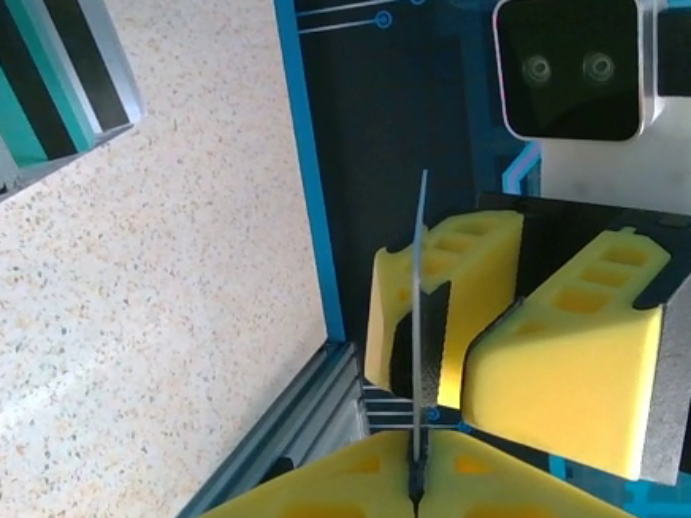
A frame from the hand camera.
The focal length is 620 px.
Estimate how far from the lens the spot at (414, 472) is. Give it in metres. I'd estimate 0.076 metres.
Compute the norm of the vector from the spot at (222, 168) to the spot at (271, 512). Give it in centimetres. roughly 45.5 centimetres
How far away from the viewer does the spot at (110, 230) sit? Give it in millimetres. Approximately 381 millimetres.
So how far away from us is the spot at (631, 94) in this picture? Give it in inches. 6.0 inches from the camera.
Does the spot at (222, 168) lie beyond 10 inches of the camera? yes
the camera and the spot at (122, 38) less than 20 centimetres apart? no
